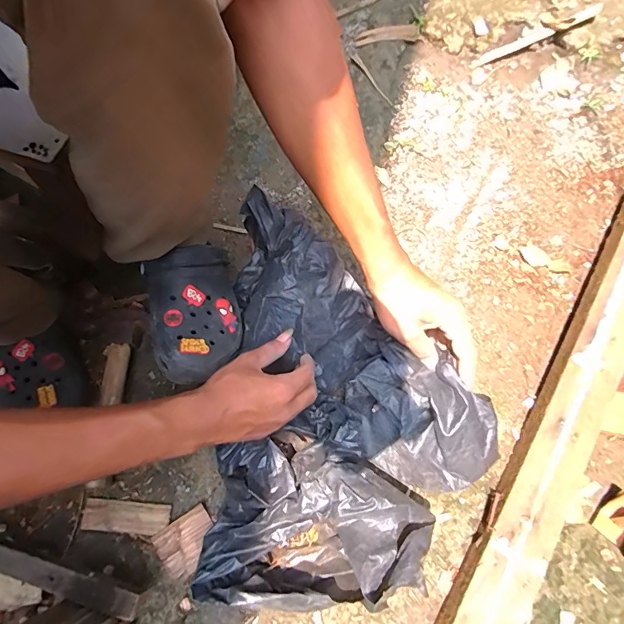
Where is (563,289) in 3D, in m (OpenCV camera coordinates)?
(0.371, -0.033, 0.621)

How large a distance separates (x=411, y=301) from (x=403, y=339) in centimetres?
3.7

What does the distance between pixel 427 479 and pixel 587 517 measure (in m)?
0.223

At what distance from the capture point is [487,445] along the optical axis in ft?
1.341

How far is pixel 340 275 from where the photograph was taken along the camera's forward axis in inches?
20.82

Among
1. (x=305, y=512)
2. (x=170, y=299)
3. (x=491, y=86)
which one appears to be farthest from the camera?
(x=491, y=86)

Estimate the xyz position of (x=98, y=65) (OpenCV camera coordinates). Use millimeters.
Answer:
(-102, -117, 197)

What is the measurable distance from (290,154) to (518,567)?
47.1 cm

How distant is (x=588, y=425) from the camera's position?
488 millimetres

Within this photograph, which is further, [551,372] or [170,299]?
[551,372]

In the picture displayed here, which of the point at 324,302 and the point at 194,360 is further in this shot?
the point at 324,302

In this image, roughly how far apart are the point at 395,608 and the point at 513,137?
2.364 ft

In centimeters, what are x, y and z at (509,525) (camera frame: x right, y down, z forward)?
(21.3, 23.1, 44.2)

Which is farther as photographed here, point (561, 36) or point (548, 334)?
point (561, 36)

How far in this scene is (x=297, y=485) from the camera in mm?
418

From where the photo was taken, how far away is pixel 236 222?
62.2cm

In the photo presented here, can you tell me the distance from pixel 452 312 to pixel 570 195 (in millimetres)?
444

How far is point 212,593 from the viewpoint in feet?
1.254

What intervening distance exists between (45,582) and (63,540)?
9.0 cm

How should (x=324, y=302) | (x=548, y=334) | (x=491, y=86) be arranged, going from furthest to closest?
1. (x=491, y=86)
2. (x=548, y=334)
3. (x=324, y=302)

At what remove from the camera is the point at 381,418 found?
466 mm

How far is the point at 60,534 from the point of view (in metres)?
0.462

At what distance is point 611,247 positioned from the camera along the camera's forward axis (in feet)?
1.965
